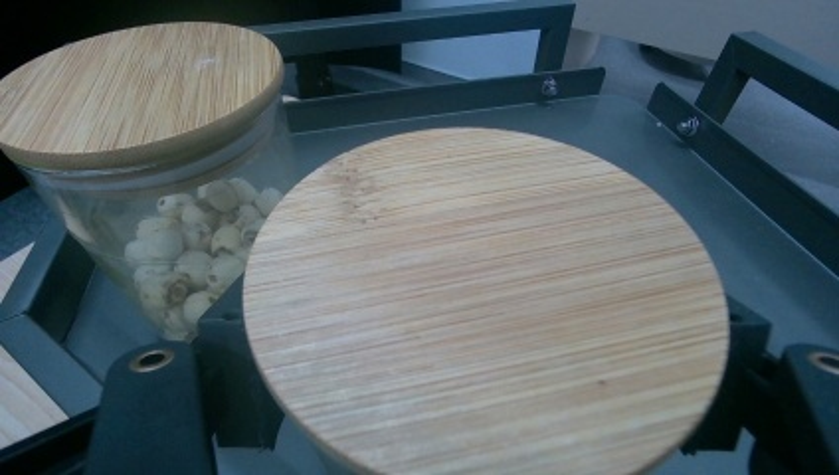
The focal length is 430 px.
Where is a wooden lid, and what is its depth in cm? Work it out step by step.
Pixel: (487, 313)
Edges: (244, 300), (725, 300)
Span in the image = 725 - 244 = 481 px
Real span ≈ 5.6 cm
Depth = focal length × real span / span in the image = 430 × 5.6 / 481 = 5.0 cm
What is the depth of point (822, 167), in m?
1.35
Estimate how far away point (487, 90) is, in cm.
23.9
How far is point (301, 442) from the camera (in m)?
0.11
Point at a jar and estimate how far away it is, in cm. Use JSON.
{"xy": [143, 131], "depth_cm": 8.4}
